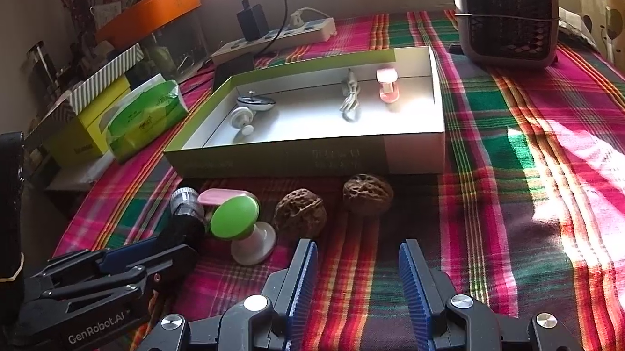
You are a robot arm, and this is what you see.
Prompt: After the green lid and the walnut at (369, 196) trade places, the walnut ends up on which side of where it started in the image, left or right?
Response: left

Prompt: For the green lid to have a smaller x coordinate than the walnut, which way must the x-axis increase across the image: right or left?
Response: right

